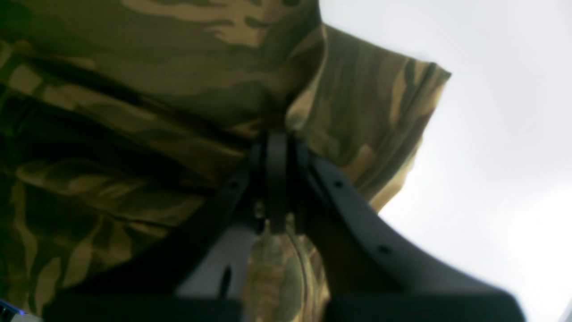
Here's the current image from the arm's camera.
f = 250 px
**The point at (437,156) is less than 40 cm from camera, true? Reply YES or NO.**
YES.

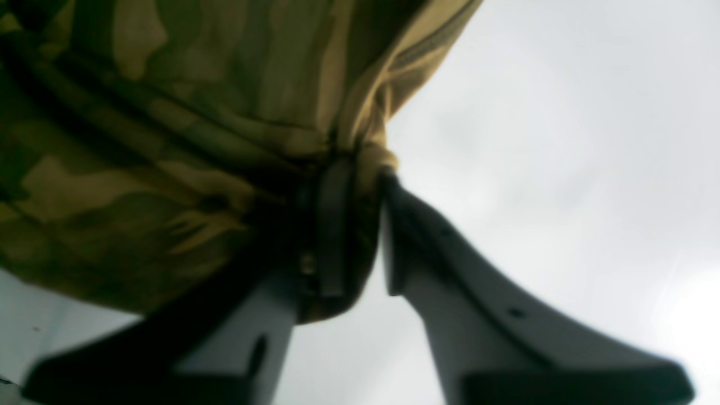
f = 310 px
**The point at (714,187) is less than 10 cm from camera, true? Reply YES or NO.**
NO.

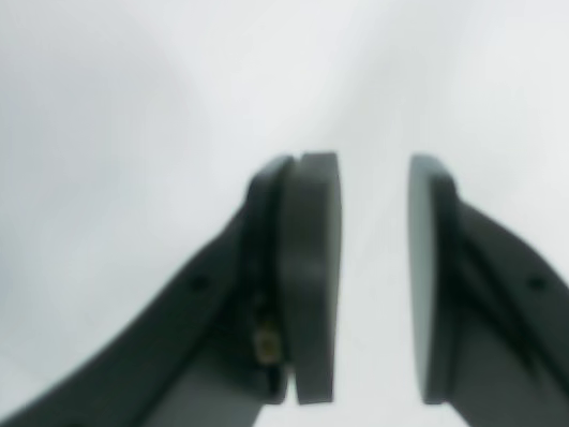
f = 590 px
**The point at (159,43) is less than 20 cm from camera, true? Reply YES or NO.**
NO.

